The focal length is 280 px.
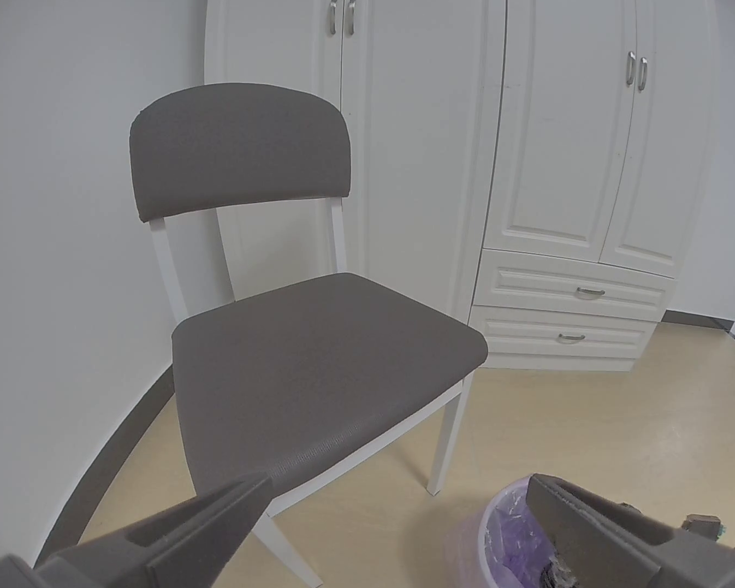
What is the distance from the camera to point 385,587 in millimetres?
356

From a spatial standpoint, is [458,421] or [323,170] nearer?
[458,421]

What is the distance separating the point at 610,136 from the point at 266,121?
86.0cm

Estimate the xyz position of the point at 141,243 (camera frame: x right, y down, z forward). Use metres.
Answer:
(-0.685, -0.174, 0.745)

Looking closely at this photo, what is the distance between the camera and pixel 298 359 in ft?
1.089

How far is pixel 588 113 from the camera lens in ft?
1.874

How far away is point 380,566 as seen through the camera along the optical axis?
396mm

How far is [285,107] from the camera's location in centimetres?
45.4

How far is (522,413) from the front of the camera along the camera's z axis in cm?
75.2

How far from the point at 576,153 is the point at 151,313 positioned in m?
1.333

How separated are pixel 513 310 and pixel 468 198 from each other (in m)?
0.387

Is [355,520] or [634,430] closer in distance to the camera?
[355,520]

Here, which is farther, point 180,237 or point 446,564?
point 180,237

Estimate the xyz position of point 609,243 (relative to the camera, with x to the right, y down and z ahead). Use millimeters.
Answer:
(743, -187, 702)

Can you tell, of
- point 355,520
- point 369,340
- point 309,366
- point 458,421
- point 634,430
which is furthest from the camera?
point 634,430

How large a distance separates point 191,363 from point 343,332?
8.07 inches

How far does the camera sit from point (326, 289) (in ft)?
1.689

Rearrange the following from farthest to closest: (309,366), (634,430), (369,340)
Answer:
(634,430) > (369,340) > (309,366)

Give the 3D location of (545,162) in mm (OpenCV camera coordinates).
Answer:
(468, -372, 654)

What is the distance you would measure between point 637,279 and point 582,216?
336 mm

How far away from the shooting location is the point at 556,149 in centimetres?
63.3

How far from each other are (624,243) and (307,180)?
3.062 ft

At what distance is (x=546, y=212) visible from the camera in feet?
2.317
